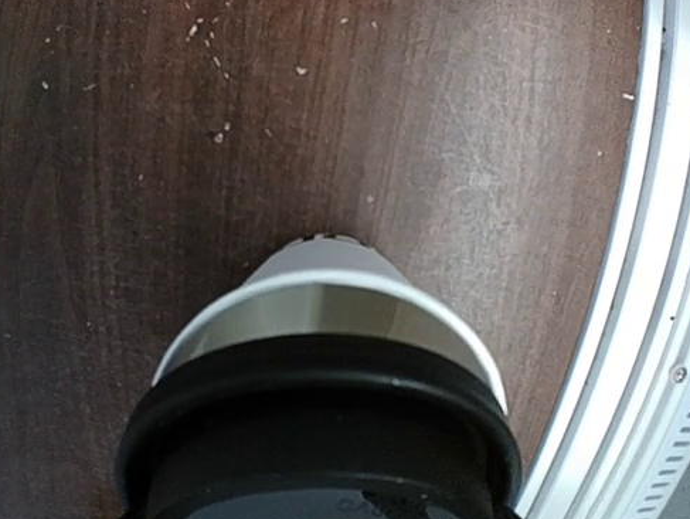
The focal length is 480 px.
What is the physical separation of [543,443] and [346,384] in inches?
8.47

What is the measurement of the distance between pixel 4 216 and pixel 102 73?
8.7cm

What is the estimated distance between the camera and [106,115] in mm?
186

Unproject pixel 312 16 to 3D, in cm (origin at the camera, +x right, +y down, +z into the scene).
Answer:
(-1.2, -10.1, 18.1)

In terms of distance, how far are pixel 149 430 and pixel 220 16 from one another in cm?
17.0

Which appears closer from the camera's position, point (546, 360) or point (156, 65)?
point (156, 65)

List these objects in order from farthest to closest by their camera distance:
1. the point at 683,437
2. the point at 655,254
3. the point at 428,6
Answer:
the point at 683,437, the point at 655,254, the point at 428,6

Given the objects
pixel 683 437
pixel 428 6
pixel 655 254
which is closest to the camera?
pixel 428 6

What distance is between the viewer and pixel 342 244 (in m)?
0.185

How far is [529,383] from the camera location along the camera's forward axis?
0.226 meters

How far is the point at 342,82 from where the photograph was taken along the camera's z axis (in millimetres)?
189

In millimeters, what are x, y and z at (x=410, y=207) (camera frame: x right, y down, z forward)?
(28, -22, 202)

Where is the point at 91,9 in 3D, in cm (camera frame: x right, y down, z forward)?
(-11.1, -11.5, 17.3)

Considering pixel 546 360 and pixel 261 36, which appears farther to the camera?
pixel 546 360

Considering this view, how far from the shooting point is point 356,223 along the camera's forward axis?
0.203m

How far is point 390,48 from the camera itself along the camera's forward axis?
0.609 ft

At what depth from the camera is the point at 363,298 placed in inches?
4.12

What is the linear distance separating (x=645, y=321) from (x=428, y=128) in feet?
0.508

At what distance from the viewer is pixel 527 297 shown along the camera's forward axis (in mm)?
215

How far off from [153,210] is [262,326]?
12.9 cm

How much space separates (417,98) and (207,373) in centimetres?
15.6

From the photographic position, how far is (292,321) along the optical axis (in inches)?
3.73
